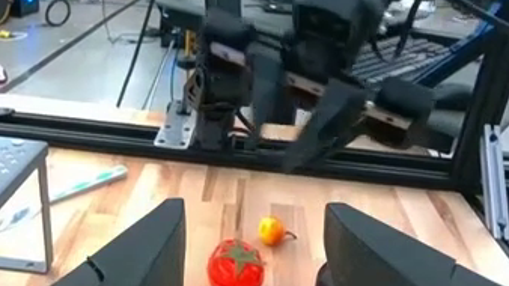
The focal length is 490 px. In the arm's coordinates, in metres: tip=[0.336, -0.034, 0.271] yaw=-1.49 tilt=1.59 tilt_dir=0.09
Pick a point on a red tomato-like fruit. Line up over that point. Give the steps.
Red tomato-like fruit: pixel (237, 270)
Where the gripper would land: below the picture
Error right in the picture ≈ 0.034 m
Error up in the picture ≈ 0.277 m
Picture right, in the arm's axes = (cos(yaw), sin(yaw)) = (cos(-1.49), sin(-1.49)) = (0.081, -0.997)
Picture up, in the arm's axes = (-sin(yaw), cos(yaw)) = (0.997, 0.081)
Move = error right · picture right + error up · picture up = 0.034 · (0.081, -0.997) + 0.277 · (0.997, 0.081) = (0.279, -0.011) m
Goal = tip + move = (0.336, -0.034) + (0.279, -0.011) = (0.615, -0.045) m
Length of the move = √(0.279² + (-0.011)²) = 0.279 m
Already lined up (within 0.02 m)? 0.279 ≥ 0.02, so no
